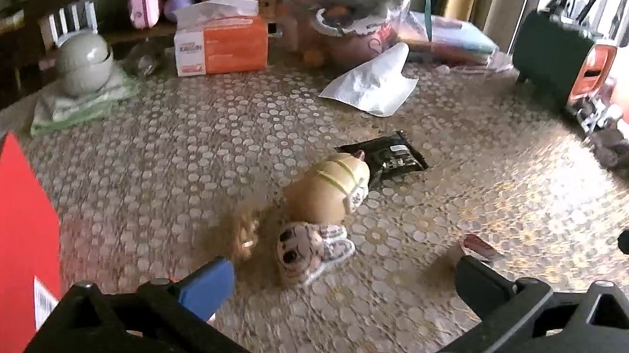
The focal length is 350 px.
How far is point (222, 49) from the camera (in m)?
0.431
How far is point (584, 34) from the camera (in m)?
0.438
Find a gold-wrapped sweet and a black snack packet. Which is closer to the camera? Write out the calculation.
Gold-wrapped sweet: pixel (246, 231), depth ≈ 25.7 cm
Black snack packet: pixel (388, 157), depth ≈ 33.2 cm
Depths: 25.7 < 33.2
Closer: gold-wrapped sweet
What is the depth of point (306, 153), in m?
0.358
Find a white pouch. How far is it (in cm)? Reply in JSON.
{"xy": [372, 82], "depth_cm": 44.5}
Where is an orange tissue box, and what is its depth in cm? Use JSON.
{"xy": [222, 40], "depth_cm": 42.4}
